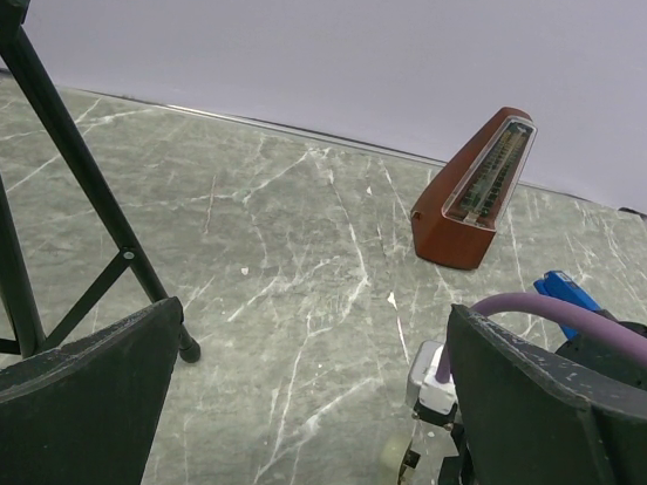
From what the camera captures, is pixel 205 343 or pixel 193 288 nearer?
pixel 205 343

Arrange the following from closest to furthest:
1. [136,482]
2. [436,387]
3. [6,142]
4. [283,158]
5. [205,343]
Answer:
[136,482], [436,387], [205,343], [6,142], [283,158]

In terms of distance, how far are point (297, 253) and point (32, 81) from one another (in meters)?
0.368

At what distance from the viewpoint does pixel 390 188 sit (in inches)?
27.53

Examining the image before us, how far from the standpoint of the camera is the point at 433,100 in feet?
2.390

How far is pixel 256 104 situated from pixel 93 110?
22.8 centimetres

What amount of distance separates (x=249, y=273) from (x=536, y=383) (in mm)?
445

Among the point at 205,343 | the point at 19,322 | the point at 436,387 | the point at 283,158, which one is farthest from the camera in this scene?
the point at 283,158

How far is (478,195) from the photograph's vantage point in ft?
1.844

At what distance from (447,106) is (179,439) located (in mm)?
614

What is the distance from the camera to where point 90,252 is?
468 mm

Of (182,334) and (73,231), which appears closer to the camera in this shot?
(182,334)

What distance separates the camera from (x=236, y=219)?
560 mm

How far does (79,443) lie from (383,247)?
0.530 meters

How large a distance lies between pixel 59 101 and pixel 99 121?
16.88 inches

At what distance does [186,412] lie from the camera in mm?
388

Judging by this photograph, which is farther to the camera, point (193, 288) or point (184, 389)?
point (193, 288)

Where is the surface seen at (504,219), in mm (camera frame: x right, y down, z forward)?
(293, -37, 737)

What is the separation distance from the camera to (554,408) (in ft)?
0.242

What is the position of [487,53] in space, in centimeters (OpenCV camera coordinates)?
(24.0, -27.8, 67.4)

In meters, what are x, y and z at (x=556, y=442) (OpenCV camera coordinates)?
(0.038, 0.033, 0.073)

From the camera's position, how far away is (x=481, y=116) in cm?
75.3

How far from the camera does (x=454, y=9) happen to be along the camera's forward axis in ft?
2.058
